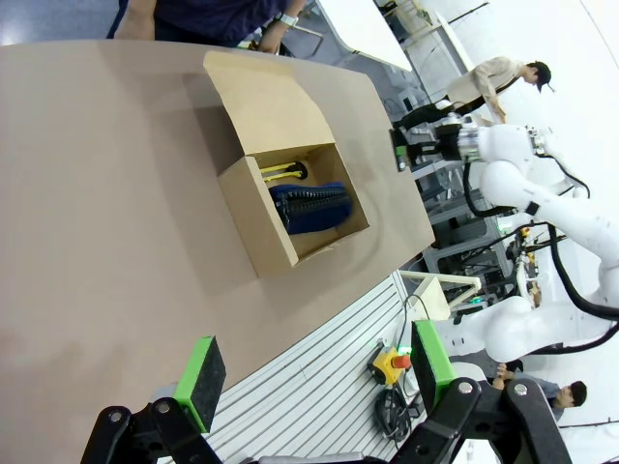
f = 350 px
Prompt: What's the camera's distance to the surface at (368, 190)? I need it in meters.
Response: 0.877

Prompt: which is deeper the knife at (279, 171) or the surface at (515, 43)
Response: surface at (515, 43)

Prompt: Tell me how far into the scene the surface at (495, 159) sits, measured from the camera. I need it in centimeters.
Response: 71.8

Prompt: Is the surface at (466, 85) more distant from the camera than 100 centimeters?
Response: Yes

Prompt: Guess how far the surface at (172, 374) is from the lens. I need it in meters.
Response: 0.421

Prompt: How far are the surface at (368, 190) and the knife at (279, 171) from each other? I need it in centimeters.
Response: 29.8

